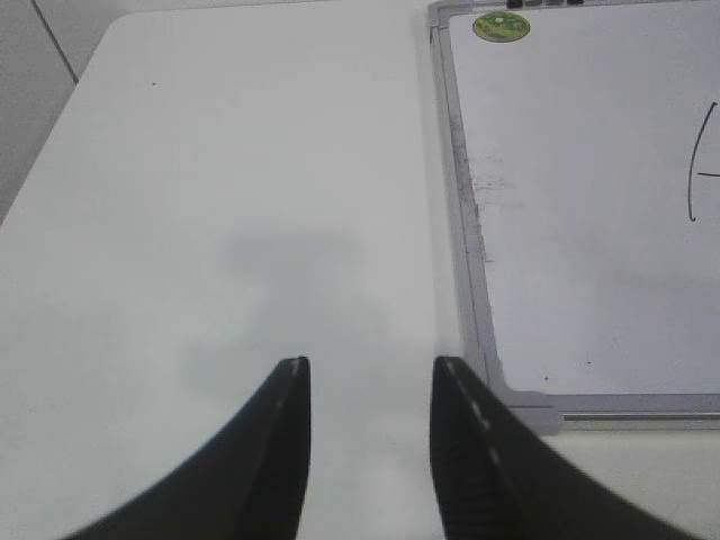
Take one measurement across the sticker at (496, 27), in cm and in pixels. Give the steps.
True span ≈ 5.6 cm
Opposite edges: (473, 27), (530, 27)
Span in the image = 530 - 473 = 57 px
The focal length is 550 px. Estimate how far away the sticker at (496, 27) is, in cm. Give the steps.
Depth = focal length * true span / span in the image = 550 * 5.6 / 57 = 54.0 cm
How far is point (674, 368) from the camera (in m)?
0.323
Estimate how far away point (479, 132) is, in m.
0.462
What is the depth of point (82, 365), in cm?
36.0
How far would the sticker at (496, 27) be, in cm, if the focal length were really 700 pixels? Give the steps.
Depth = focal length * true span / span in the image = 700 * 5.6 / 57 = 68.8 cm
